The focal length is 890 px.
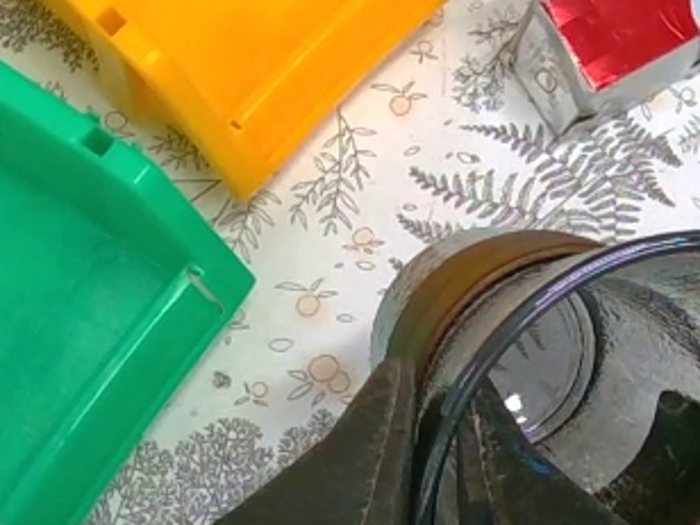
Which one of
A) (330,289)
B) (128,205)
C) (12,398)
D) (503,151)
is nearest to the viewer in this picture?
(128,205)

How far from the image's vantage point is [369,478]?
9.4 centimetres

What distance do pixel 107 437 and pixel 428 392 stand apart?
170 millimetres

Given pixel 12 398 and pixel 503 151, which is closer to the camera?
pixel 12 398

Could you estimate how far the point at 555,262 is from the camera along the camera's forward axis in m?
0.15

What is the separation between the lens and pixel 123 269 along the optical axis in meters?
0.32

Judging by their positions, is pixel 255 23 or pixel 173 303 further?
pixel 255 23

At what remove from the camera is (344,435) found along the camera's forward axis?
0.355 feet

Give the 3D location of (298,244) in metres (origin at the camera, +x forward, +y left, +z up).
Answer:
(0.339, 0.018, 0.007)

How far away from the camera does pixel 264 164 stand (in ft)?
1.01

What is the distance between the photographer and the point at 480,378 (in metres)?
0.12

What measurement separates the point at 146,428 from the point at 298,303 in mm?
74

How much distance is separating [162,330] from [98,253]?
0.182ft

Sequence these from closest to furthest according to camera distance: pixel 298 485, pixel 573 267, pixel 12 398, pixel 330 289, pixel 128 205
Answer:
pixel 298 485 < pixel 573 267 < pixel 128 205 < pixel 12 398 < pixel 330 289

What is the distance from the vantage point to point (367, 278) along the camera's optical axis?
34.1cm

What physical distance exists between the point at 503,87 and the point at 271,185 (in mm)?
104

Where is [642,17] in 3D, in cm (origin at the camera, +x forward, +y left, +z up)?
(32.9, -11.1, 9.3)

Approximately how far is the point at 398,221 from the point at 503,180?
0.05 meters

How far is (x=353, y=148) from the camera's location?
13.73 inches

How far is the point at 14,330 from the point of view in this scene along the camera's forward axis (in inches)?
12.36

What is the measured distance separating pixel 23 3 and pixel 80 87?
0.119 ft

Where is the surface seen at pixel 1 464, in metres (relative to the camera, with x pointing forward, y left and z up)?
(0.304, 0.114, -0.067)

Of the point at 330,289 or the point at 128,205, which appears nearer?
the point at 128,205
